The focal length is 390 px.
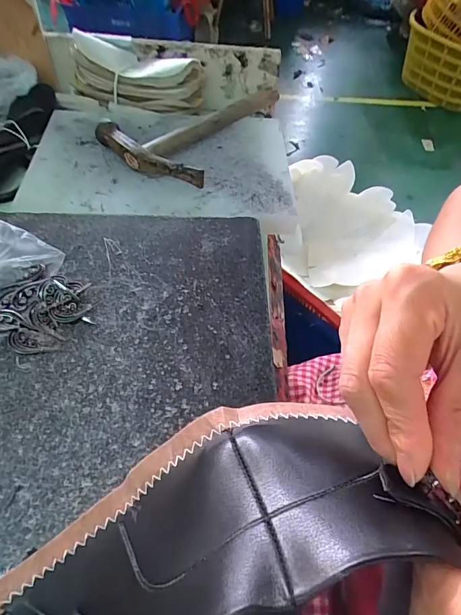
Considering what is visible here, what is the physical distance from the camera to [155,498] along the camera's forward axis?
0.689ft

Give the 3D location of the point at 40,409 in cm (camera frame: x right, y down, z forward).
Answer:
(-13.5, 7.2, 27.6)

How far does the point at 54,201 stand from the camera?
402 millimetres

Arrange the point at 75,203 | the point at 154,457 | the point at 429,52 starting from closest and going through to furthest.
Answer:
the point at 154,457, the point at 75,203, the point at 429,52

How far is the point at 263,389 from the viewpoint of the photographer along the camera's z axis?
11.56 inches

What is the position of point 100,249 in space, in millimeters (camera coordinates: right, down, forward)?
(-122, -54, 366)

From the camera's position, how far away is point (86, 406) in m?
0.279

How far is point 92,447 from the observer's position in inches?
10.35

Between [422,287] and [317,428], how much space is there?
102 millimetres

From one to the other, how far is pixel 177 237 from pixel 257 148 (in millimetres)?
190

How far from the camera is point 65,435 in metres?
0.267

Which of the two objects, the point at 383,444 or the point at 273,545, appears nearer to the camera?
the point at 273,545

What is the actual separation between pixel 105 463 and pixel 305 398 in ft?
0.651

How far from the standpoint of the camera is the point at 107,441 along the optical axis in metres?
0.266

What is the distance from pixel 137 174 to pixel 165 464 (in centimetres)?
32.3

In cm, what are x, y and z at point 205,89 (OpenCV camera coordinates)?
(-3.4, -30.2, 54.1)

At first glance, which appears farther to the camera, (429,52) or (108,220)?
(429,52)

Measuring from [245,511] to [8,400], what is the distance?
0.206 metres

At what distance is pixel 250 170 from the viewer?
45.3 cm

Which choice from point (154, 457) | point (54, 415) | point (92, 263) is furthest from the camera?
point (92, 263)

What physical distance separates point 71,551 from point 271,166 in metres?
0.416

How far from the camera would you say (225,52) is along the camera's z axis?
50.9 cm

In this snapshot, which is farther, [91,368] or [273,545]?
[91,368]
